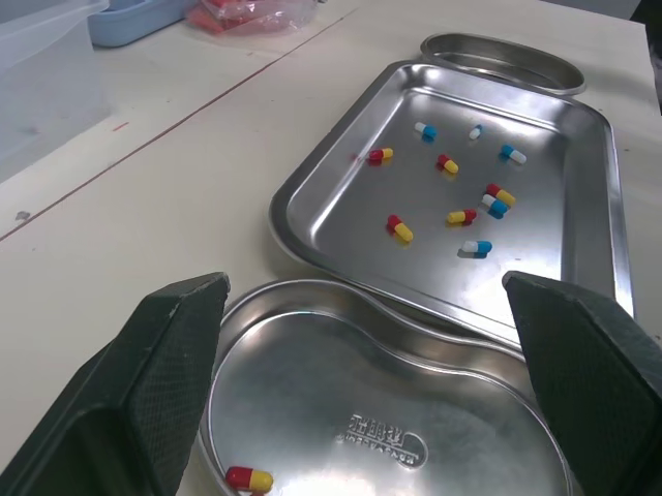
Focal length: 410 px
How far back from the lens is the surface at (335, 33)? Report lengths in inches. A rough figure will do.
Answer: 19 inches
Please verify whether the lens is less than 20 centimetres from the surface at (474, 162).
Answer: No
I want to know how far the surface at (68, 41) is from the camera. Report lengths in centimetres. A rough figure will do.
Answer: 27 centimetres
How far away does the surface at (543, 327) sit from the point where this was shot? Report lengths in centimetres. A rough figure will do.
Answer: 8 centimetres
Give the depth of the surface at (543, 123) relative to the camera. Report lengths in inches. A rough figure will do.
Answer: 15 inches
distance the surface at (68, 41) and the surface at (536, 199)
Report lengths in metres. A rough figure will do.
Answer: 0.35 metres
